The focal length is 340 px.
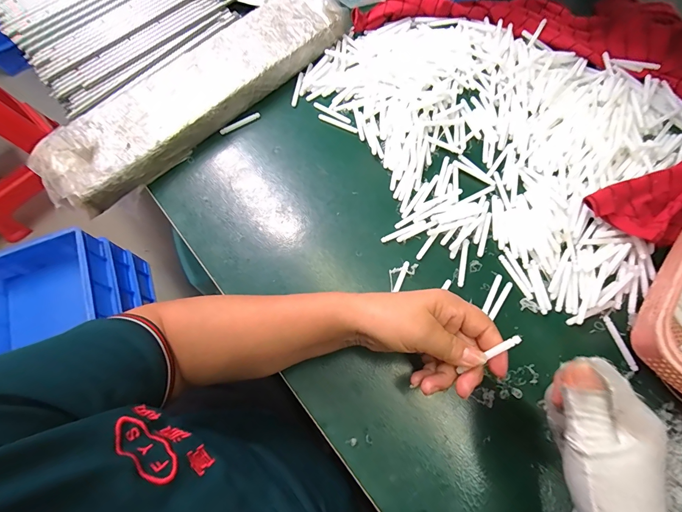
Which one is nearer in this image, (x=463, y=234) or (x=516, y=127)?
(x=463, y=234)

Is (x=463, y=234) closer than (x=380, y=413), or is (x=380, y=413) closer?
(x=380, y=413)

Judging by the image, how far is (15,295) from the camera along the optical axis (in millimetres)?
970

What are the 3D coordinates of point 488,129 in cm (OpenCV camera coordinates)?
(19.8, -16.9, 45.0)

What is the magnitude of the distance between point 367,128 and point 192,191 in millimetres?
245

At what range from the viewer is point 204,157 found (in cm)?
47.1

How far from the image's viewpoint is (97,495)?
0.573 feet

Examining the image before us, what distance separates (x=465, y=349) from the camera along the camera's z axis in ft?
0.915

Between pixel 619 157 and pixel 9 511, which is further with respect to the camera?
pixel 619 157

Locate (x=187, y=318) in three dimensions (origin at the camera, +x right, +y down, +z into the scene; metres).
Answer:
(-0.141, 0.059, 0.315)

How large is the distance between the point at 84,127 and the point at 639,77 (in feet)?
2.405

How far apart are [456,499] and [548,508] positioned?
8.6 centimetres

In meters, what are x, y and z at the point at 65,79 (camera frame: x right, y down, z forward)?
(-0.363, -0.231, 0.467)

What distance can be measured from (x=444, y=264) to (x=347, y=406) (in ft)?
0.627

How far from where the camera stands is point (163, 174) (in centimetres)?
45.6

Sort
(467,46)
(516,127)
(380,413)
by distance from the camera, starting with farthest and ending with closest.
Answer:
(467,46) > (516,127) > (380,413)

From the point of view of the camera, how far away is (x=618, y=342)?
34.6 cm

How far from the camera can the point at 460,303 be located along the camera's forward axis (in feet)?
0.920

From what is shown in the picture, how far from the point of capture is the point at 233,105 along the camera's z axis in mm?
464

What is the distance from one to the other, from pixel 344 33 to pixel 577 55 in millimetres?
335

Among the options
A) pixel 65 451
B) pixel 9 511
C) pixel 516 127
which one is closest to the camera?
pixel 9 511

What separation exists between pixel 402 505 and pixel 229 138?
481 mm

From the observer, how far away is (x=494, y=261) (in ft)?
1.273
